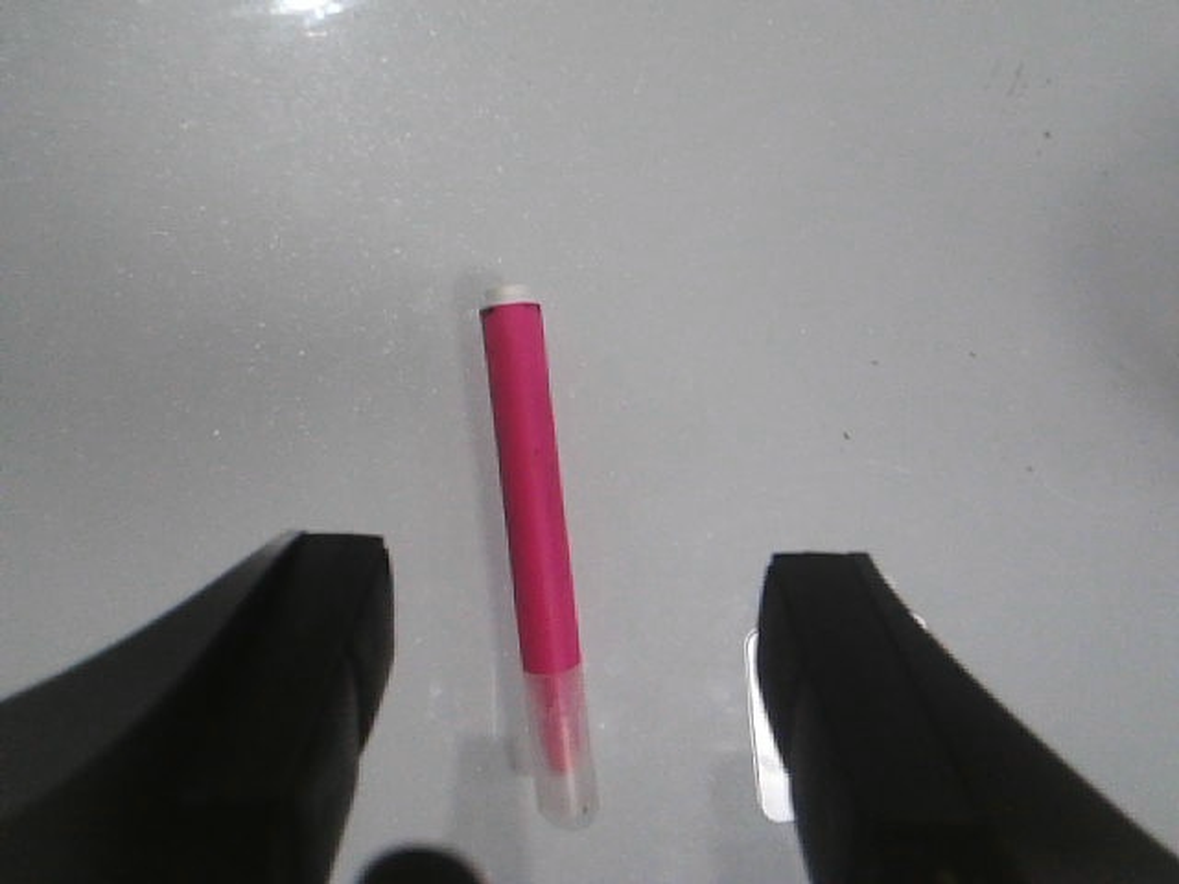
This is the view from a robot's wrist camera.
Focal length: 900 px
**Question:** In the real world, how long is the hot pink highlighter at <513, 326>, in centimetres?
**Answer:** 14.2 cm

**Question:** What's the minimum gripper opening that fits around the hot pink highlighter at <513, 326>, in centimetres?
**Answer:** 1.5 cm

